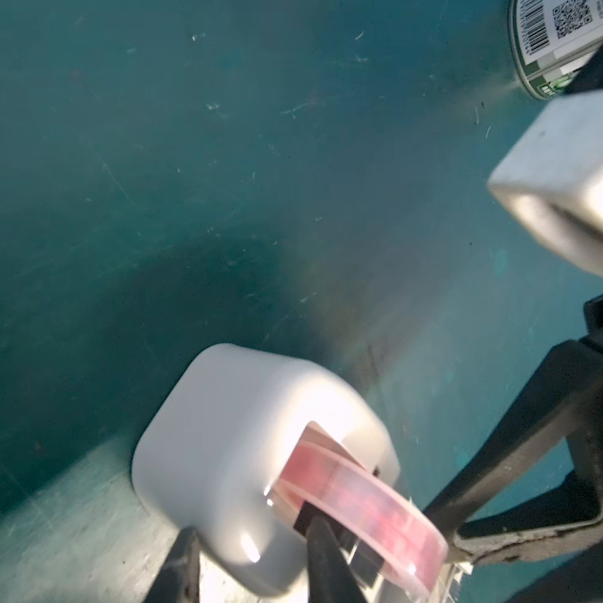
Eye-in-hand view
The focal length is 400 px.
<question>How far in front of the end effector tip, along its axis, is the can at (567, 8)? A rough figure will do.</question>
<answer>Something like 21 cm.</answer>
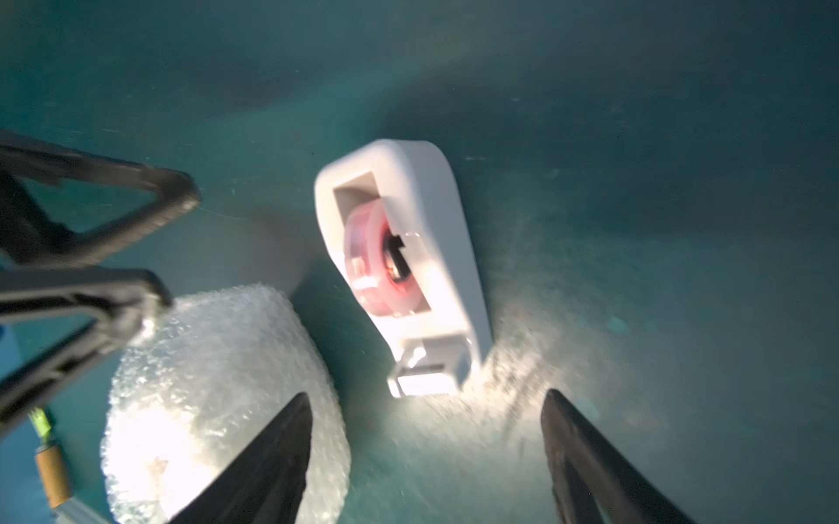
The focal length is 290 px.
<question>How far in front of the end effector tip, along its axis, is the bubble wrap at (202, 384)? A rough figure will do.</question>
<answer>Something like 4 cm.</answer>
